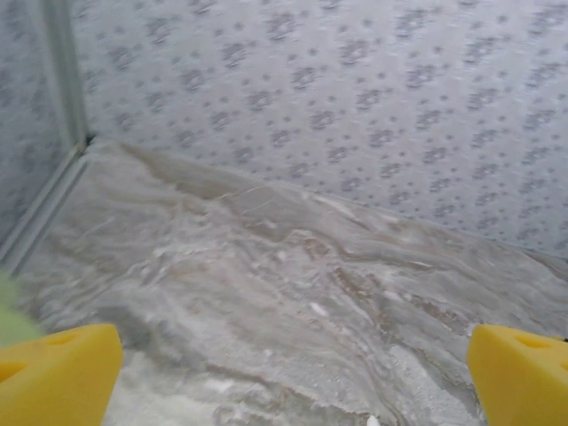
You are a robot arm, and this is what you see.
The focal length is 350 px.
Of the spot at pixel (201, 321) and the spot at pixel (517, 358), the one nearer the lens is the spot at pixel (517, 358).
Taking depth into account, the spot at pixel (358, 78) and the spot at pixel (392, 225) are 33 cm apart.
Looking at the spot at pixel (23, 51) and the spot at pixel (514, 332), the one further back is the spot at pixel (23, 51).
Seen from the camera, the spot at pixel (456, 195) lies at a depth of 74 cm.
Of the spot at pixel (392, 225) and the spot at pixel (358, 78), the camera is farther from the spot at pixel (392, 225).
The Euclidean distance from the spot at pixel (201, 321) to the spot at pixel (517, 358) measures 48 cm.
